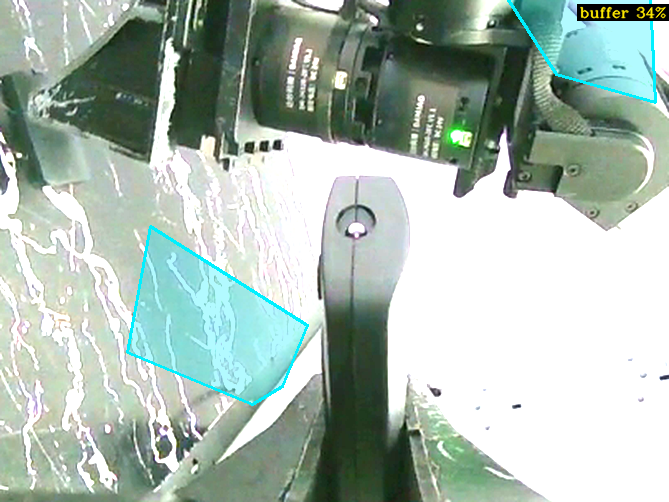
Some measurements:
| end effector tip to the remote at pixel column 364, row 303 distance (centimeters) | 6 |
